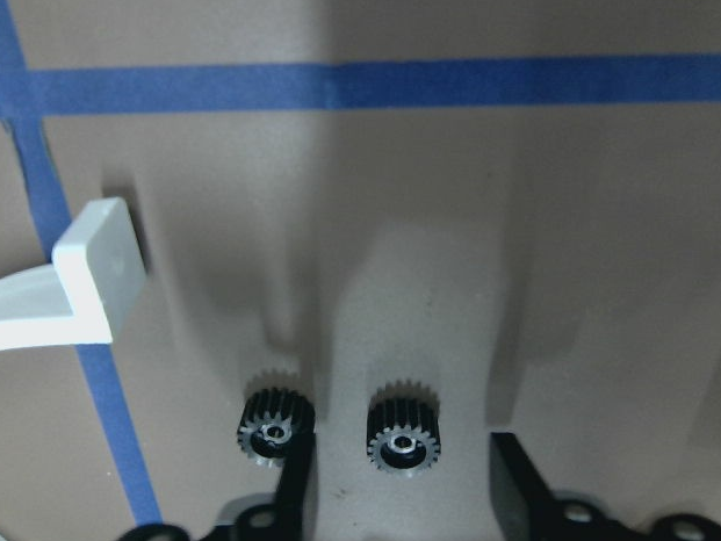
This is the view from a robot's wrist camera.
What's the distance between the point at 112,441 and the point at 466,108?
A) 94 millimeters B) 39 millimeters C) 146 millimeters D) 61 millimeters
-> C) 146 millimeters
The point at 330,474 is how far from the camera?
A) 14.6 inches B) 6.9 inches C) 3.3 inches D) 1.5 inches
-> B) 6.9 inches
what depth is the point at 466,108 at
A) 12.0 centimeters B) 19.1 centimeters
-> A) 12.0 centimeters
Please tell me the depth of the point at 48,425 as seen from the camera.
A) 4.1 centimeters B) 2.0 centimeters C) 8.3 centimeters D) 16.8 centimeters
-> D) 16.8 centimeters
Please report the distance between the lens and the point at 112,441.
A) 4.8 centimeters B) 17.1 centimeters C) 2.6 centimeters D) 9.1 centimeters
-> B) 17.1 centimeters
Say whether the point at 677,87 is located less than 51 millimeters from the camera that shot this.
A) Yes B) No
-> B) No
